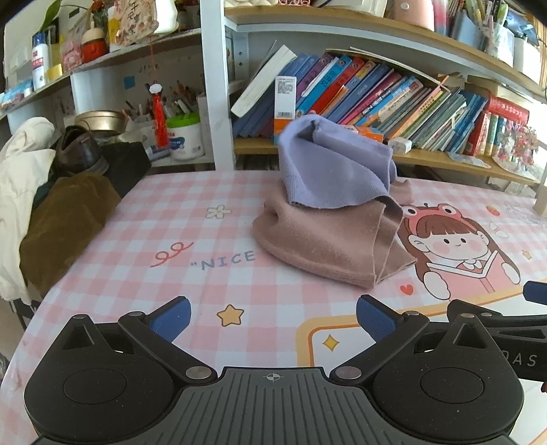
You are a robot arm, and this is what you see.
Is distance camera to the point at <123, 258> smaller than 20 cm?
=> no
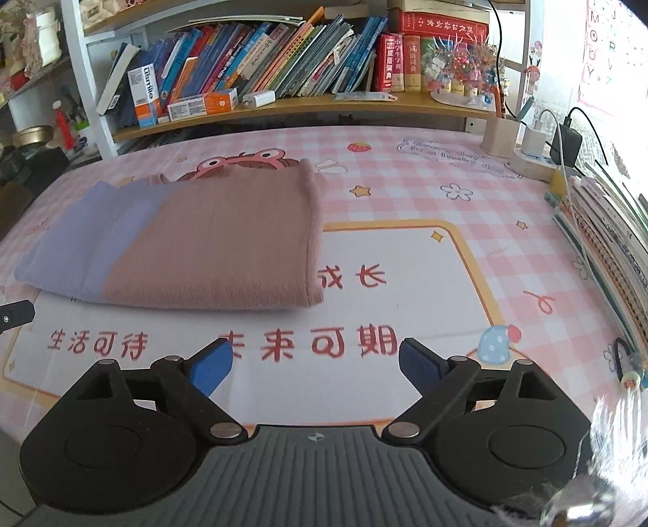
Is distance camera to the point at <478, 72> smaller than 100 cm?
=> yes
